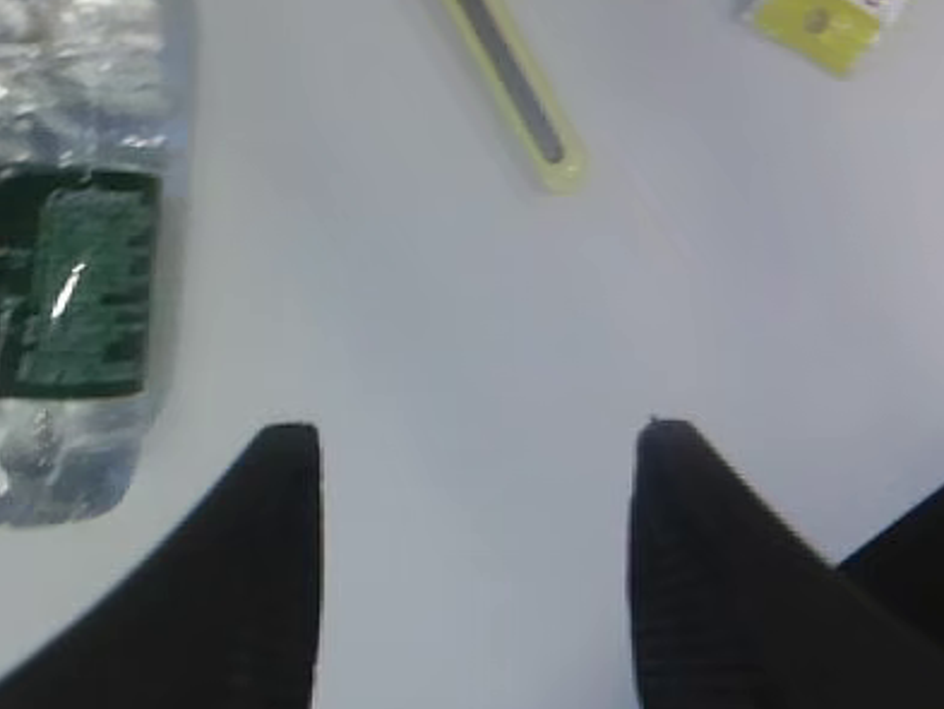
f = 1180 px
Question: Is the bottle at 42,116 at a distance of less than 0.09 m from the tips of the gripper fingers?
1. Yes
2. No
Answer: 2.

